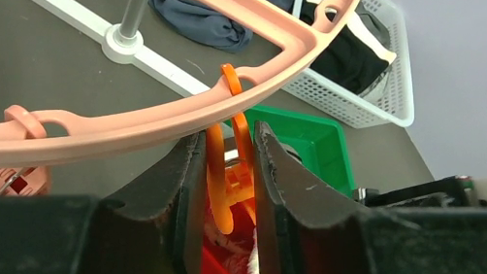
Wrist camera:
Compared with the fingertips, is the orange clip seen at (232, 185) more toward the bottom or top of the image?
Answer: The orange clip seen at (232, 185) is closer to the bottom edge than the fingertips.
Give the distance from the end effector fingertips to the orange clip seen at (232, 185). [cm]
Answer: The distance separating the orange clip seen at (232, 185) from the fingertips is 2.6 cm.
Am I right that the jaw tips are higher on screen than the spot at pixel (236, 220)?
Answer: Yes.
